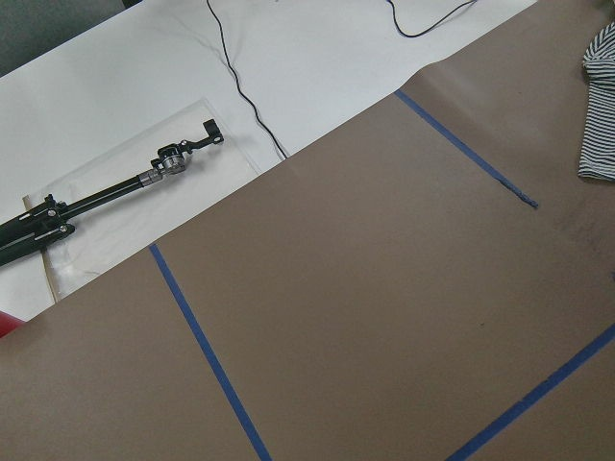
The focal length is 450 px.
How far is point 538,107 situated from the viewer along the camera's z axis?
1.942ft

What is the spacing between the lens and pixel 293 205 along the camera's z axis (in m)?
0.582

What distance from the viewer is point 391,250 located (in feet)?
1.737

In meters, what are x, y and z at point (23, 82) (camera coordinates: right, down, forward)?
(-0.611, -0.325, 0.956)

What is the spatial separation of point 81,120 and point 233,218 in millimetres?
491

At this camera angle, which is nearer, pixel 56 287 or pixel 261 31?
pixel 56 287

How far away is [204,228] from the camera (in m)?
0.586

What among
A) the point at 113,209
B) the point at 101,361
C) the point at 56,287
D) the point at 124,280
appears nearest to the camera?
the point at 101,361

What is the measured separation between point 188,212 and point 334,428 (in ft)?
1.396

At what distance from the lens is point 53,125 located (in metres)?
0.878

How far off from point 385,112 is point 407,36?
1.009ft

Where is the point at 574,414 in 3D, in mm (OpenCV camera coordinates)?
(251, 171, 419)

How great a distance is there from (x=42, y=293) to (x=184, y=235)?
0.297 meters

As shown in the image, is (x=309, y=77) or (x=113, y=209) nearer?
(x=113, y=209)

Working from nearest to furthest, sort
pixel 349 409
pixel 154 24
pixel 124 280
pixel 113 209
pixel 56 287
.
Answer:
1. pixel 349 409
2. pixel 124 280
3. pixel 56 287
4. pixel 113 209
5. pixel 154 24

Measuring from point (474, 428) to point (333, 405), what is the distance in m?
0.136

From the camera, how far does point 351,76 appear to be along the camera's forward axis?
0.819 meters

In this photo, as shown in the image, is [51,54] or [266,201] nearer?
[266,201]

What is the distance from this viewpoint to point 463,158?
0.572m

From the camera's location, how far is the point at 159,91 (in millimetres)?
877

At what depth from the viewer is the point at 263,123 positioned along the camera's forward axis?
79.6 centimetres

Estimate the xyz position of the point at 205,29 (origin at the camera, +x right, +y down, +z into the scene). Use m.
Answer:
(-0.218, -0.433, 0.948)

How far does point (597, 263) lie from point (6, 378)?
688 mm
